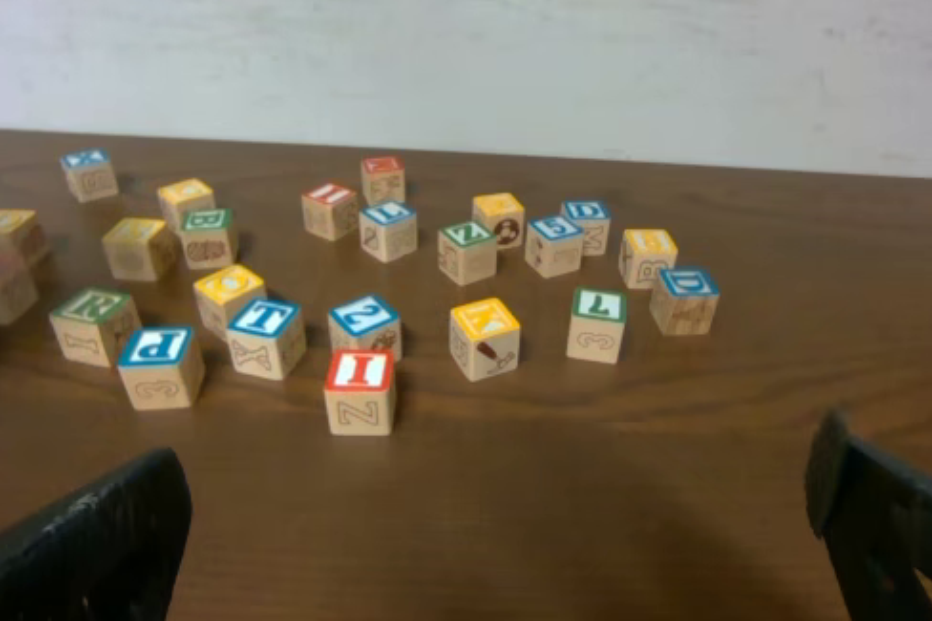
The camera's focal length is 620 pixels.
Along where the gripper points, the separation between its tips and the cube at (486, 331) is 0.215 m.
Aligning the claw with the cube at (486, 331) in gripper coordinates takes 0.004 m to the left and 0.093 m down.
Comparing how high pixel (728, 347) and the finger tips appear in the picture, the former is higher.
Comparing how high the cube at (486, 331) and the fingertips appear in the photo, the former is higher.
